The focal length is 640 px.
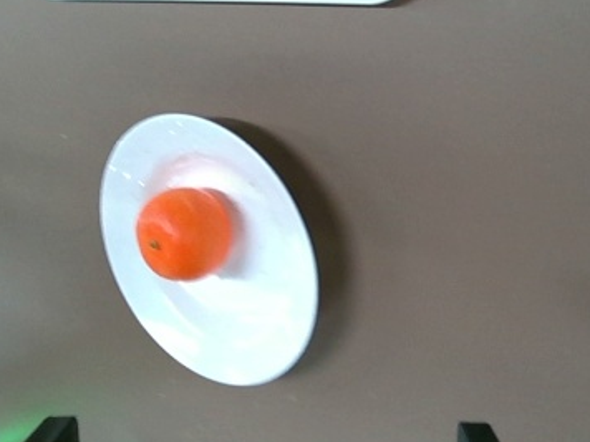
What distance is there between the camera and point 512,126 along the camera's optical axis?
37.2 cm

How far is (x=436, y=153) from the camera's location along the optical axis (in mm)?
405

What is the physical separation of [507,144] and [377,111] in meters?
0.089

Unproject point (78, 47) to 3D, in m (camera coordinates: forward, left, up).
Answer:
(0.571, 0.192, 0.155)

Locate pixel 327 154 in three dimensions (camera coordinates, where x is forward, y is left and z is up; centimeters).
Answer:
(45.4, -2.3, 4.7)

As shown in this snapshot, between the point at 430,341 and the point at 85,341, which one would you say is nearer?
the point at 430,341

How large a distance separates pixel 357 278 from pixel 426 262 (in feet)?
0.197

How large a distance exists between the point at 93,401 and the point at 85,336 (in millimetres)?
83

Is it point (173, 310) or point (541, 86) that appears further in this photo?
point (173, 310)

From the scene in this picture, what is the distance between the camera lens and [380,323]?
0.472 m

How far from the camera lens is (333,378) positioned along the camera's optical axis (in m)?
0.515

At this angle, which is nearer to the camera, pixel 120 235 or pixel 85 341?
pixel 120 235

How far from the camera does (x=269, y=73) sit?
1.514ft

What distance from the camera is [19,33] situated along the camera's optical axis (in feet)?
2.019

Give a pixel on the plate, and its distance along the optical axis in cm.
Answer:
[254, 317], 53.0 cm

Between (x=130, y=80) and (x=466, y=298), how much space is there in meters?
0.330

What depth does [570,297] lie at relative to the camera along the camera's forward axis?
1.255 ft

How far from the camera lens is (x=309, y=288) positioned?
0.458m
